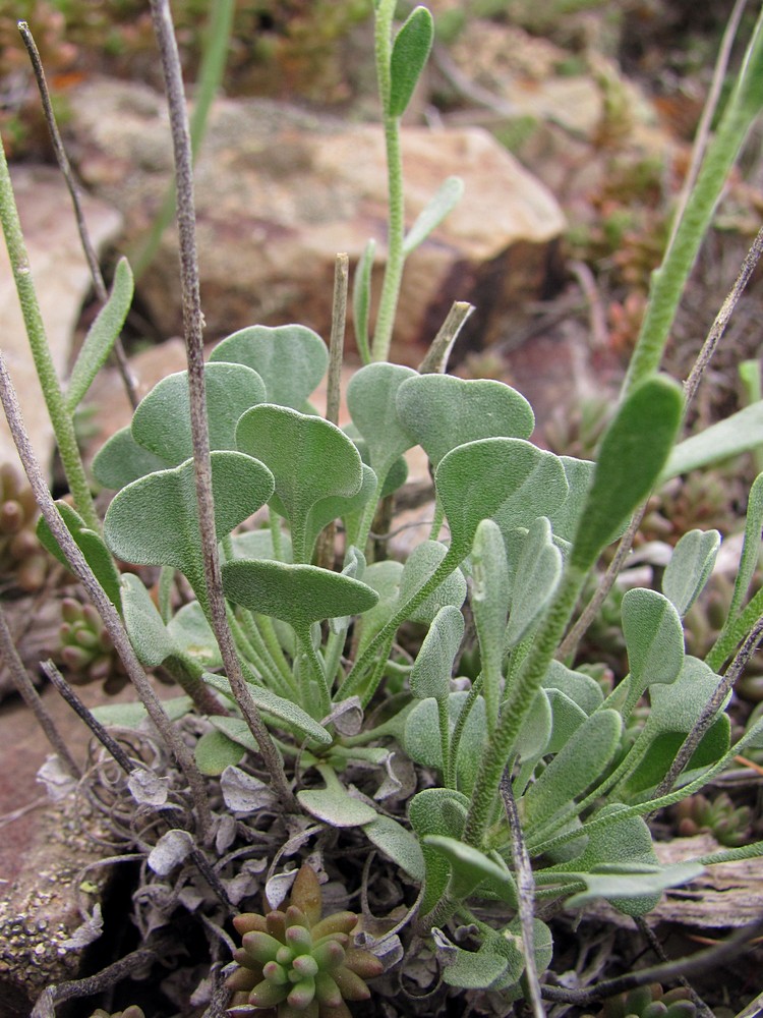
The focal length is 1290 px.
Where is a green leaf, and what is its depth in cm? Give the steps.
Location: (489, 609)
Edges: (487, 519), (491, 731)
Apparent size = √((491 − 487)² + (731 − 519)²) = 212 px
Physical size ≈ 3.5 cm
Depth = focal length × physical size ÷ apparent size = 1290 × 3.5 ÷ 212 = 21.3 cm
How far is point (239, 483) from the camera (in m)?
0.228
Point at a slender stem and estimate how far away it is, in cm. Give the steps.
Location: (76, 202)
Edges: (21, 21), (134, 406)
Apparent size = √((134 − 21)² + (406 − 21)²) = 401 px
Physical size ≈ 8.9 cm
Depth = focal length × physical size ÷ apparent size = 1290 × 8.9 ÷ 401 = 28.6 cm
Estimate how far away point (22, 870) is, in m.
0.283
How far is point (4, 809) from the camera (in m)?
0.305
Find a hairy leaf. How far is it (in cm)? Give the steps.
Location: (628, 463)
Edges: (579, 567), (668, 380)
Apparent size = √((668 − 579)² + (567 − 380)²) = 207 px
Physical size ≈ 3.0 cm
Depth = focal length × physical size ÷ apparent size = 1290 × 3.0 ÷ 207 = 18.7 cm
